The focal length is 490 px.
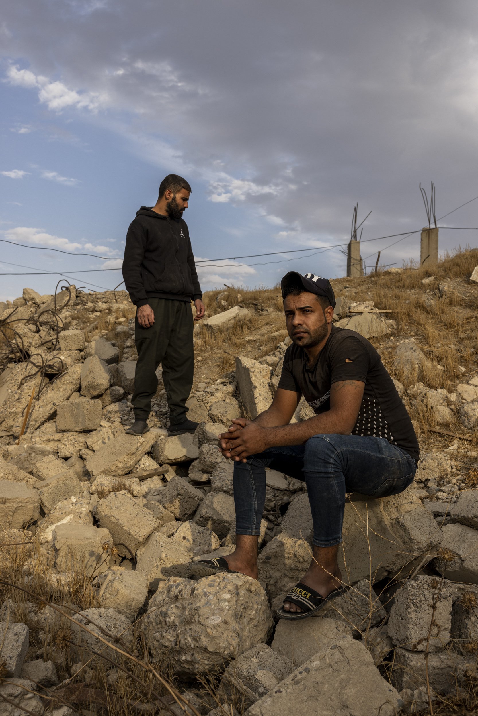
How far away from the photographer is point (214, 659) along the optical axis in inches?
89.6

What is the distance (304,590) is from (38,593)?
164cm

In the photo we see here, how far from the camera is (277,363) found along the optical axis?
241 inches

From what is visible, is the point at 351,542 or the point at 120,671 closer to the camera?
the point at 120,671

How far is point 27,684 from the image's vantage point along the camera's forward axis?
2.14 meters

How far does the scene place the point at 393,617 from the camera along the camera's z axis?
2.42m

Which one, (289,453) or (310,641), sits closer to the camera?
(310,641)

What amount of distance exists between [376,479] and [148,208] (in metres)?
3.82

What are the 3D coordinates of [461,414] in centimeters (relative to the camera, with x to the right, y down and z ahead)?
(228, 58, 500)

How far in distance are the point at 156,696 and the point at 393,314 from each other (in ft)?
20.3

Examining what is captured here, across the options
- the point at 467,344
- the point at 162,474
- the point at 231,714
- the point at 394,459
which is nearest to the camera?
the point at 231,714

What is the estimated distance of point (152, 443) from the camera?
5375 millimetres

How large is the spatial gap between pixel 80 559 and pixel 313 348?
7.06 feet

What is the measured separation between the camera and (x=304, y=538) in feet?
10.5

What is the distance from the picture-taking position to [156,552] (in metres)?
3.34

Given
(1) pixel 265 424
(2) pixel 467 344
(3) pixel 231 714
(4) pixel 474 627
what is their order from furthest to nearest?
(2) pixel 467 344 > (1) pixel 265 424 > (4) pixel 474 627 > (3) pixel 231 714

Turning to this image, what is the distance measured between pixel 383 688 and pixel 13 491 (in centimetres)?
327

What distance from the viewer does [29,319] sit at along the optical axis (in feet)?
26.9

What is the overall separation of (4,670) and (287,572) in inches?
61.5

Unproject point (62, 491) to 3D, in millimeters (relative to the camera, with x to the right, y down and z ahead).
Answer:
(-1589, 1203, 4402)

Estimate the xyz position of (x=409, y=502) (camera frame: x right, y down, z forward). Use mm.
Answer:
(1038, 882, 2982)

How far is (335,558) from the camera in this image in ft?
8.28

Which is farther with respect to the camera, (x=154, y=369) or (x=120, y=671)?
(x=154, y=369)
